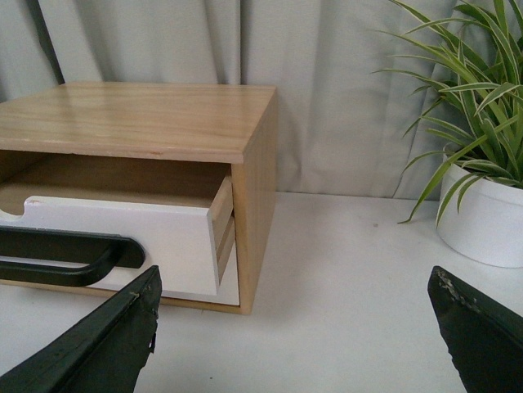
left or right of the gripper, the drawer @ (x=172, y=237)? Left.
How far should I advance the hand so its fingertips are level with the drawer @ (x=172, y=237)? Around 11.4 cm.
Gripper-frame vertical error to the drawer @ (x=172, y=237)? 7.2 cm down.
